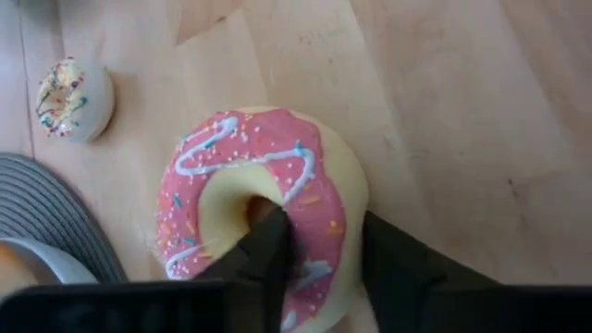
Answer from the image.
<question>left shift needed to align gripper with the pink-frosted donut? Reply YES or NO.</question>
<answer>YES</answer>
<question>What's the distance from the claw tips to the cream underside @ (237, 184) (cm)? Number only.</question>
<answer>3.5</answer>
